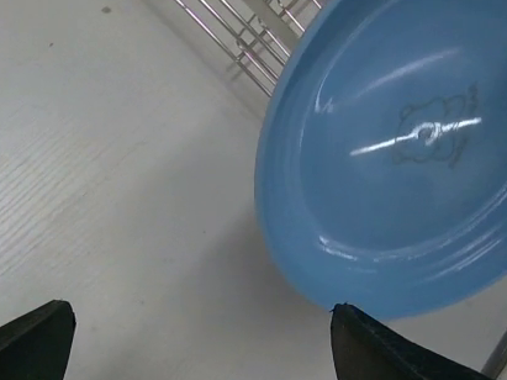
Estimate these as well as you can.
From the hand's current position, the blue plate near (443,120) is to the right.
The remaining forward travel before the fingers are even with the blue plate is 4.7 inches.
